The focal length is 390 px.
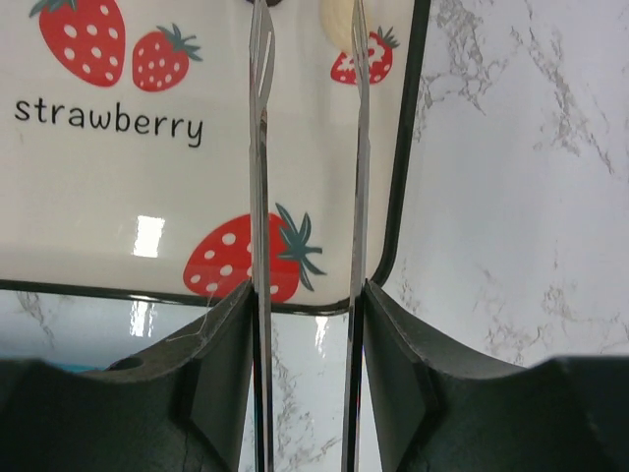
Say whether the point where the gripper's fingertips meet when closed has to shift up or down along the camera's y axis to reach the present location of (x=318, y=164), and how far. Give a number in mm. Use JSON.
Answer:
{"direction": "up", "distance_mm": 66}

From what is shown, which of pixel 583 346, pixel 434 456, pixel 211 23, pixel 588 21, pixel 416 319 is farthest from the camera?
pixel 583 346

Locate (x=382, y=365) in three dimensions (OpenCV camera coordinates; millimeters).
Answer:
(19, 35, 104)

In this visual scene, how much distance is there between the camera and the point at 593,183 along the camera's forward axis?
260 millimetres

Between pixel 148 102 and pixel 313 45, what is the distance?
0.341 ft

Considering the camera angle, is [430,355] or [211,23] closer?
[430,355]

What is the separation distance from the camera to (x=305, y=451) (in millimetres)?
269

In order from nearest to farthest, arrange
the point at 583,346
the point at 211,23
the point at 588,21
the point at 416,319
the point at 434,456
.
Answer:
the point at 434,456
the point at 416,319
the point at 211,23
the point at 588,21
the point at 583,346

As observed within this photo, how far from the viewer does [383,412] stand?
0.339 ft

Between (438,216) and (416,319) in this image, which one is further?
(438,216)

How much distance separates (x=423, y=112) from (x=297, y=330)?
164 mm

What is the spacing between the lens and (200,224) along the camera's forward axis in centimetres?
23.9

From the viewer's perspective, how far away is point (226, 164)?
236mm

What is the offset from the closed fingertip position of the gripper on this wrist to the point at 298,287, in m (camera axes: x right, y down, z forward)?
(-0.007, 0.011, 0.095)

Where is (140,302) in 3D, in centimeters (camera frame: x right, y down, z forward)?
(-11.1, 4.2, 24.6)

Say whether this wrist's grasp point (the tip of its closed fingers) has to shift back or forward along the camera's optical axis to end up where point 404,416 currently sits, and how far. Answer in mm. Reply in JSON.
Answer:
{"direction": "back", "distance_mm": 69}

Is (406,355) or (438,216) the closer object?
(406,355)

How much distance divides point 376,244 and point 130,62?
18.3cm

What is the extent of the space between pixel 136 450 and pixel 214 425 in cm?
3.1

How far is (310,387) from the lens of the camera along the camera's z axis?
0.263 m

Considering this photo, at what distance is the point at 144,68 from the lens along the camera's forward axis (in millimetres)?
225

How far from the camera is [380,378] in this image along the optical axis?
106 millimetres

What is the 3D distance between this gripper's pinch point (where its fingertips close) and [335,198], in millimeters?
106

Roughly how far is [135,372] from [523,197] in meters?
0.261

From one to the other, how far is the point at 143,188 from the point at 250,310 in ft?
0.475

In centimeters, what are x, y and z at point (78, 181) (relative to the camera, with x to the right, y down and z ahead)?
(-14.1, -3.3, 23.0)

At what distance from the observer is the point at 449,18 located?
238 mm
